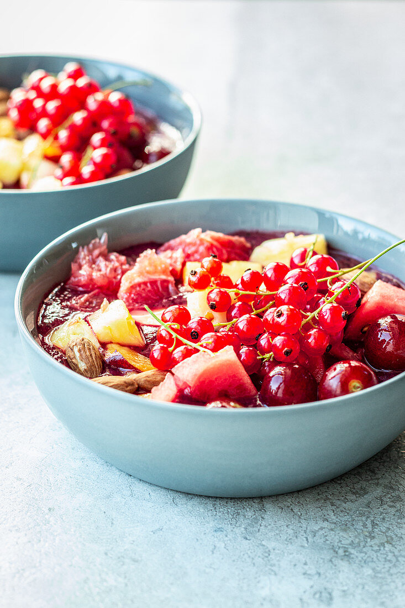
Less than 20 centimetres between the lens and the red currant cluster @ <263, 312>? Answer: nope
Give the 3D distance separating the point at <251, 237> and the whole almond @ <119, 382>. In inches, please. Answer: Around 5.8 inches.
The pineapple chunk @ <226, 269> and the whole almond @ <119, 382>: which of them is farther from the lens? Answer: The pineapple chunk is more distant.
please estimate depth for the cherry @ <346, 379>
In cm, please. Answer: 39.6 centimetres.
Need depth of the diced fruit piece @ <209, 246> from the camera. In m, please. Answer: Roughly 0.498 metres from the viewpoint.
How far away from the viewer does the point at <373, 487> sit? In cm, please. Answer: It's 41.8 centimetres away.
